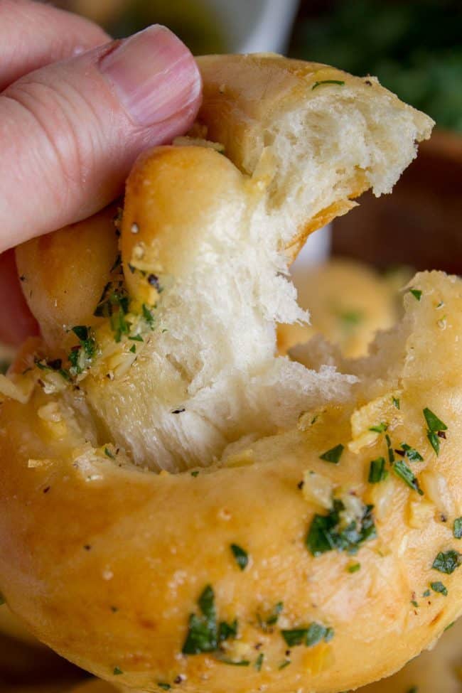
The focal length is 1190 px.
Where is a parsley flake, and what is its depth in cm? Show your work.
Position in the image: (338, 534)
Opposite edges: (305, 540), (373, 522)
Apparent size = sqrt((373 - 305)^2 + (540 - 522)^2) = 70 px
Actual size ≈ 1.1 cm
Distance from the camera = focal length * actual size / apparent size = 1190 * 1.1 / 70 = 18.7 cm
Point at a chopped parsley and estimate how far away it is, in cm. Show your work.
Position in the image: (207, 627)
Opposite edges: (206, 651), (210, 585)
Apparent size = sqrt((210 - 206)^2 + (651 - 585)^2) = 66 px
Actual size ≈ 1.0 cm
Distance from the camera = focal length * actual size / apparent size = 1190 * 1.0 / 66 = 18.0 cm
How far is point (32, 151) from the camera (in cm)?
19.9
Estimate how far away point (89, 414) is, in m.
0.204
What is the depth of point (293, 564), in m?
0.184
